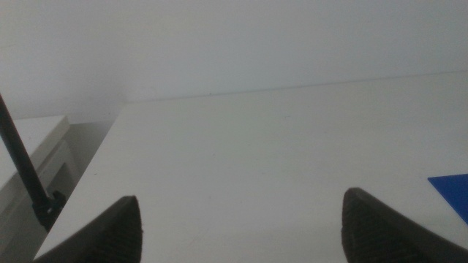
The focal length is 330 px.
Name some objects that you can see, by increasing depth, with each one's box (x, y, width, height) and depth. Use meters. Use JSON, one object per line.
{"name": "black metal pole", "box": [0, 94, 66, 138], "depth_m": 0.434}
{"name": "white cabinet", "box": [0, 116, 80, 146], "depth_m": 0.448}

